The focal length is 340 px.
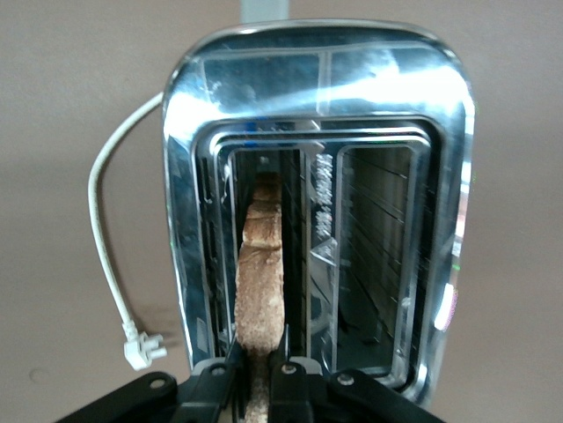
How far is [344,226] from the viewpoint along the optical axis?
17.4cm

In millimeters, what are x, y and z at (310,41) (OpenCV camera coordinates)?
(11, -75, 146)

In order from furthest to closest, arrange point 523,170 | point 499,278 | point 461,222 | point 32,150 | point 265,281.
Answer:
point 499,278 > point 523,170 > point 32,150 > point 461,222 > point 265,281

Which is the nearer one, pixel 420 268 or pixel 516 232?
pixel 420 268

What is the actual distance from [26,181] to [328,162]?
1.050 ft

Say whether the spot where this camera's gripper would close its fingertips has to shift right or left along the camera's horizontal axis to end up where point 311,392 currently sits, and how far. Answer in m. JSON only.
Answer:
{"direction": "right", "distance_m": 0.019}

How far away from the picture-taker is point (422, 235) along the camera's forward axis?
7.00 inches

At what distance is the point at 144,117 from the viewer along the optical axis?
0.321 meters

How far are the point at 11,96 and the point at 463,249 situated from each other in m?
0.481

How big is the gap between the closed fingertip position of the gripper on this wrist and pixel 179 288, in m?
0.052

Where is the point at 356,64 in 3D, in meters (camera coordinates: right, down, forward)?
(0.032, -0.066, 0.149)

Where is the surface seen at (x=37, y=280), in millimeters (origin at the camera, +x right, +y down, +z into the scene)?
(-263, 70, 360)

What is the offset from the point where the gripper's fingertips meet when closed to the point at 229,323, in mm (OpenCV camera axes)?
(-20, -4, 20)

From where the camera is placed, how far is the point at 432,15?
0.313 m

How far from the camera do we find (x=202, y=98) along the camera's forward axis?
5.90 inches

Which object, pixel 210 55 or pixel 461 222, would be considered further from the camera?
pixel 461 222

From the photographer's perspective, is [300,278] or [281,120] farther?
[300,278]

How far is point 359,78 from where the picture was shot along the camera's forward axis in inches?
5.92

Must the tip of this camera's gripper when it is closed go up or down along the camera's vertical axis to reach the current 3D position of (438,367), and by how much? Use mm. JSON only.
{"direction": "down", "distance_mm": 32}

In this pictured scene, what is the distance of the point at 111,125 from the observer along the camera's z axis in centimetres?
32.1

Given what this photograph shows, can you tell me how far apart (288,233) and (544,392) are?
0.494 m

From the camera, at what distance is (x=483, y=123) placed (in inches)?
13.59

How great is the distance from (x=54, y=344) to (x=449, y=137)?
17.55 inches

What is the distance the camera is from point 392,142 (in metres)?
0.161

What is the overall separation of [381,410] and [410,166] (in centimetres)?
11.3

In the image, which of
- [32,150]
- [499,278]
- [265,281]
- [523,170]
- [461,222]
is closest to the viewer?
[265,281]
